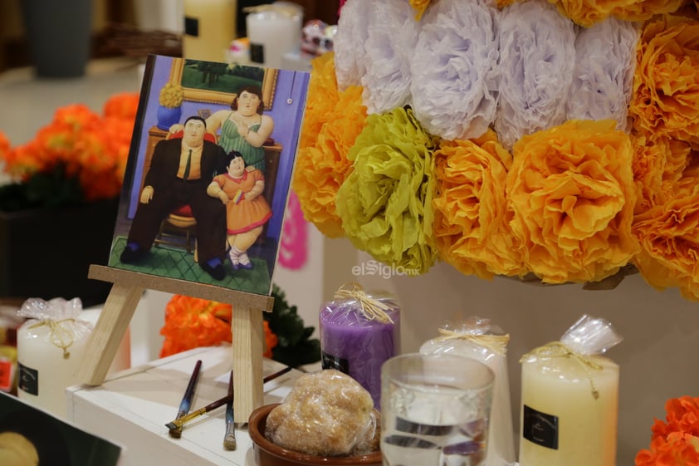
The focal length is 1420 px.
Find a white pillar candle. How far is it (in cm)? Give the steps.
Pixel: (50, 353)
Opposite edges: (43, 409), (56, 299)
Size in pixels = sqrt((56 - 43)**2 + (409 - 299)**2) = 111 px
Physical size ~ 10.7 cm
Depth = focal length * physical size / size in pixels = 1420 * 10.7 / 111 = 136.9 cm
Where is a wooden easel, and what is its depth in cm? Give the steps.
Pixel: (128, 306)
Opposite edges: (103, 311), (262, 349)
Size in pixels = sqrt((262 - 103)**2 + (349 - 311)**2) = 163 px
Physical size ~ 14.5 cm
Depth = focal length * physical size / size in pixels = 1420 * 14.5 / 163 = 126.3 cm
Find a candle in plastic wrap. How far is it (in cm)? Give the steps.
Pixel: (360, 336)
Opposite edges: (354, 283), (377, 408)
Size in pixels = sqrt((377 - 354)**2 + (408 - 283)**2) = 127 px
Physical size ~ 11.1 cm
Depth = focal length * physical size / size in pixels = 1420 * 11.1 / 127 = 124.1 cm
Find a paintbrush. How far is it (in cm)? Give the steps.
Pixel: (218, 404)
Opposite edges: (167, 427), (290, 367)
Size in pixels = sqrt((290 - 167)**2 + (427 - 367)**2) = 137 px
Physical size ~ 12.0 cm
Depth = focal length * physical size / size in pixels = 1420 * 12.0 / 137 = 124.4 cm
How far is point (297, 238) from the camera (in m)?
1.649
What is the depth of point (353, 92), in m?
1.269
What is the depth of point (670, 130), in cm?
111.3
